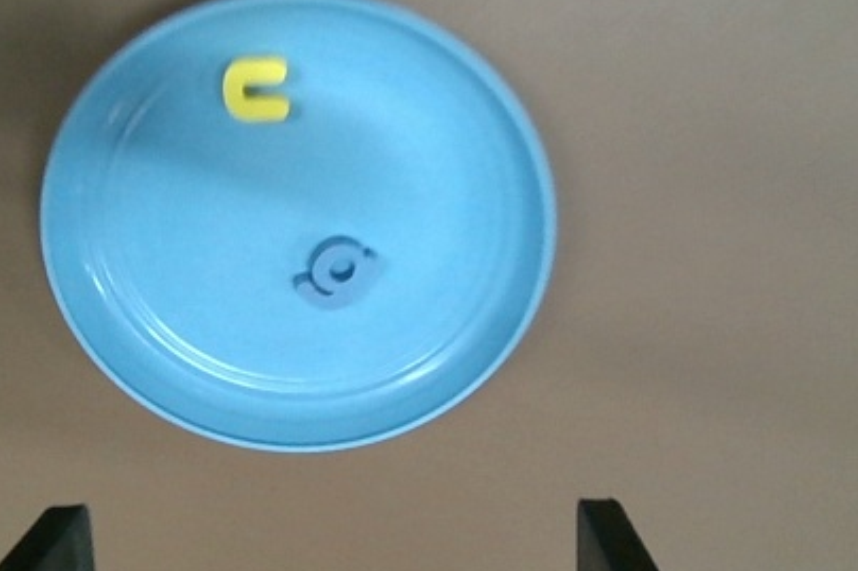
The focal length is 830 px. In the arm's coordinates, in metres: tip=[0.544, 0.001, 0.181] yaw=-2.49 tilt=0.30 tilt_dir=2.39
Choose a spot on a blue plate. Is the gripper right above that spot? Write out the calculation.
Blue plate: at (298, 209)
Where the gripper would land: (335, 181)
Error right in the image ~ -0.015 m
Error up in the image ~ -0.011 m
Image right, in the arm's axes = (cos(yaw), sin(yaw)) = (cos(-2.49), sin(-2.49)) = (-0.795, -0.606)
Image up, in the arm's axes = (-sin(yaw), cos(yaw)) = (0.606, -0.795)
Move = error right * image right + error up * image up = -0.015 * (-0.795, -0.606) + (-0.011) * (0.606, -0.795) = (0.005, 0.018) m
Target = tip + move = (0.544, 0.001) + (0.005, 0.018) = (0.549, 0.019) m
Length of the move = sqrt(0.005**2 + 0.018**2) = 0.019 m
Lined up (within 0.02 m)? 0.019 < 0.02, so yes
